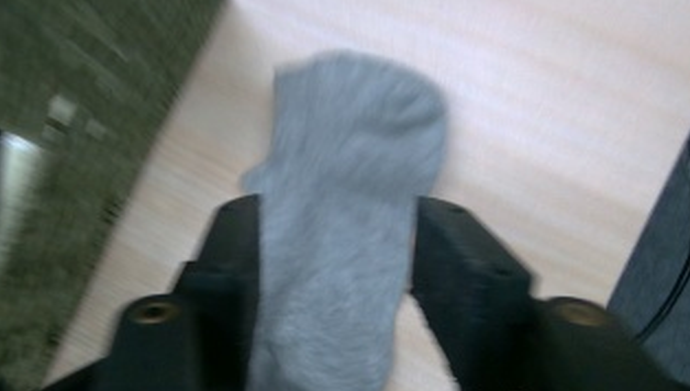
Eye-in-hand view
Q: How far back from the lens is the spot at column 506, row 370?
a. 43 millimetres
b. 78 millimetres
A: b.
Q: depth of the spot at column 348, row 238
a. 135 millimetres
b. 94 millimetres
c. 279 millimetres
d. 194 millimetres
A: d.
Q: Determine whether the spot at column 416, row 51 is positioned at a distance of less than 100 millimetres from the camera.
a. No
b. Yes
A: a.
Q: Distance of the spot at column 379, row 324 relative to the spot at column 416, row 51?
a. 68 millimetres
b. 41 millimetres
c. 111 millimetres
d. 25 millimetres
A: c.
